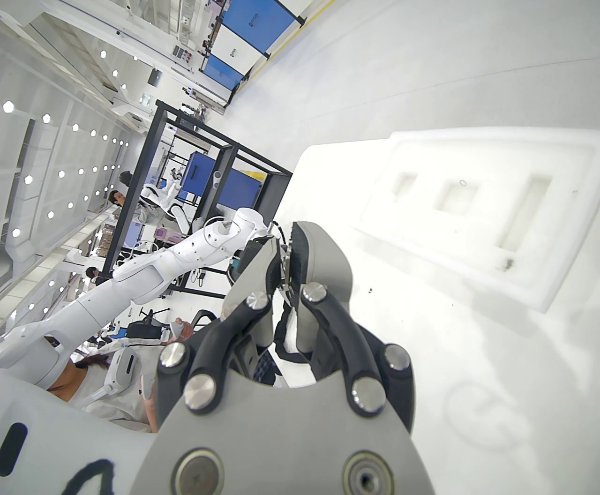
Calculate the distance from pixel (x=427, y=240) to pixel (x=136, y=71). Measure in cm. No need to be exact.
roughly 683 cm
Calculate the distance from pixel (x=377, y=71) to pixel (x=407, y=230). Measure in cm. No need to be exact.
roughly 159 cm
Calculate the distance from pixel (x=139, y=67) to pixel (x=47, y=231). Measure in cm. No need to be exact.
roughly 409 cm
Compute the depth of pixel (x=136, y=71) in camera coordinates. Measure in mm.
I'd estimate 4715 mm.
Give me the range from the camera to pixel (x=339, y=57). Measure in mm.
I'd say 1887 mm.
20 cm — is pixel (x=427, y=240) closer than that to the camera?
Nope
